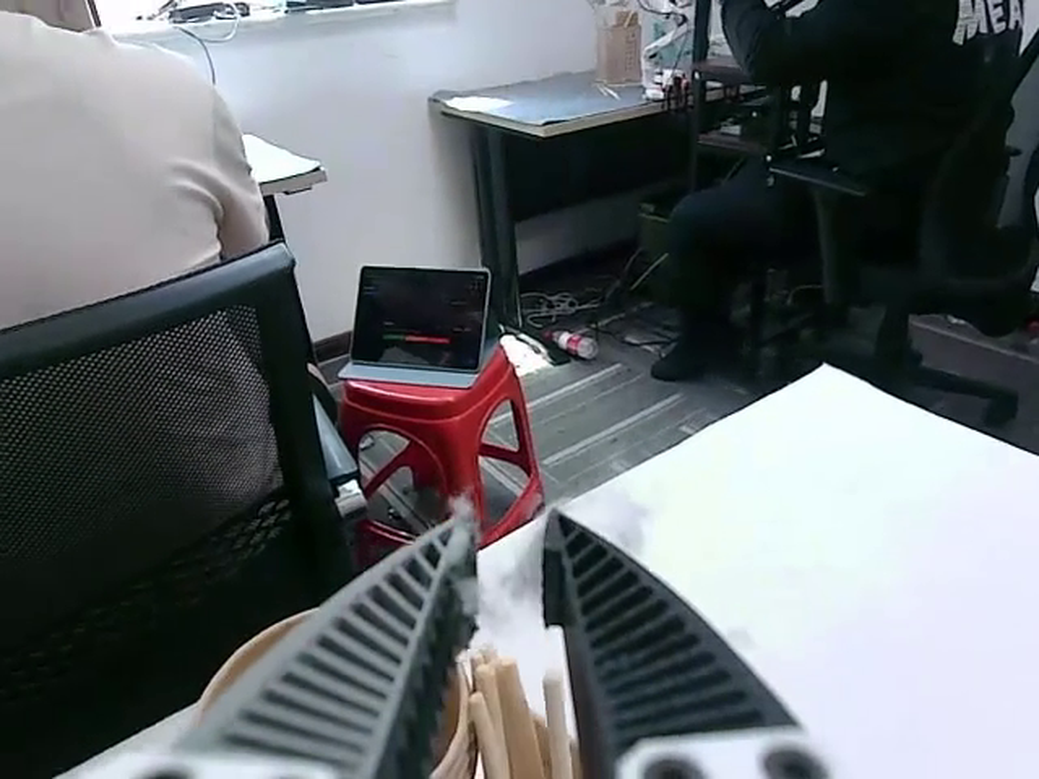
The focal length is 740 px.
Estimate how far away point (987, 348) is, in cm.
190.3
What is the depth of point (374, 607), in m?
0.098
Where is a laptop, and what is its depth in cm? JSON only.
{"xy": [419, 320], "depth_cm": 124.3}
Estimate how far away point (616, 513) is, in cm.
48.2
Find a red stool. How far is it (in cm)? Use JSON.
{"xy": [442, 421], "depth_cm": 118.8}
